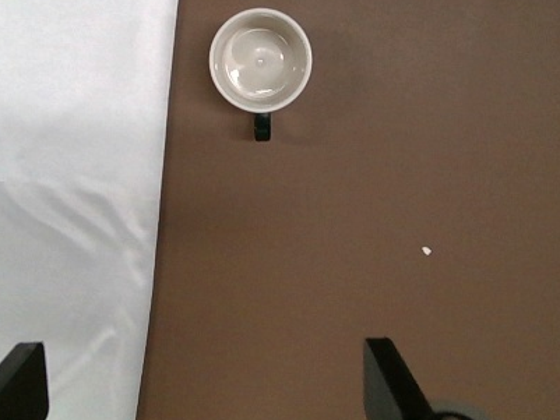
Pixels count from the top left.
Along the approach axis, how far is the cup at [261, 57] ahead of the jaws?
17.0 inches
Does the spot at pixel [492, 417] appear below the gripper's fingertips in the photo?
yes
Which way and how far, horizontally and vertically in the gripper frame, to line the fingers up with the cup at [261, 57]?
right 1.4 inches, then up 4.4 inches
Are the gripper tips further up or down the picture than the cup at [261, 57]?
down
